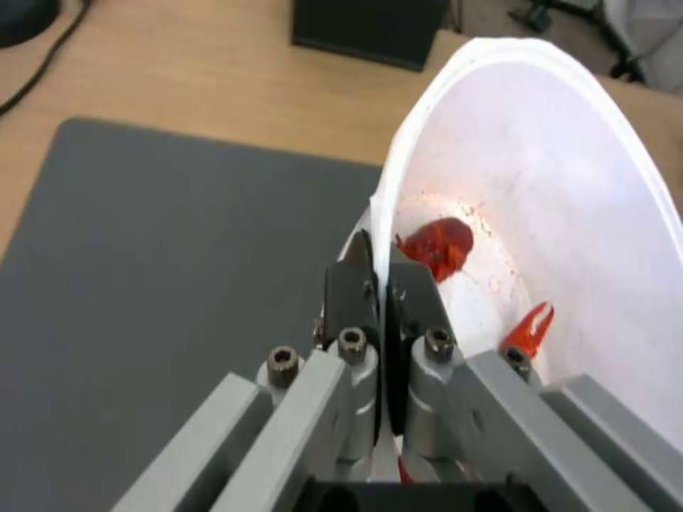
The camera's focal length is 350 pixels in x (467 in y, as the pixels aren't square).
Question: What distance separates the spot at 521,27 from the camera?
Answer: 2.557 meters

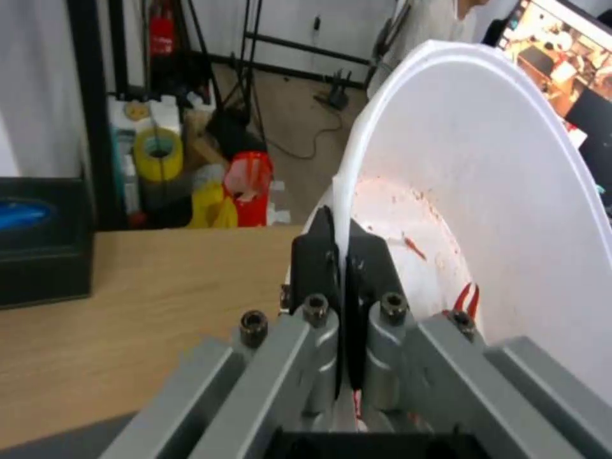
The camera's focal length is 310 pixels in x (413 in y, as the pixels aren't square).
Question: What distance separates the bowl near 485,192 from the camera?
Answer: 0.228 meters

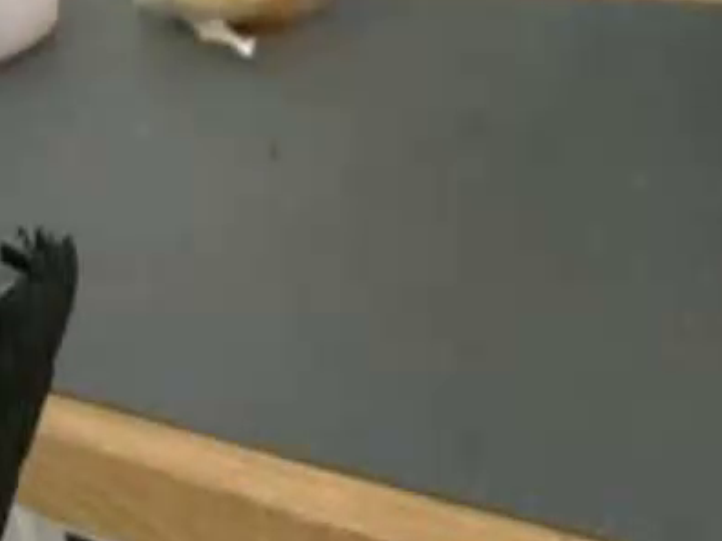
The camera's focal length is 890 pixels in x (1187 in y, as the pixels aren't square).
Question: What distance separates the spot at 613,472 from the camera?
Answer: 0.214 meters

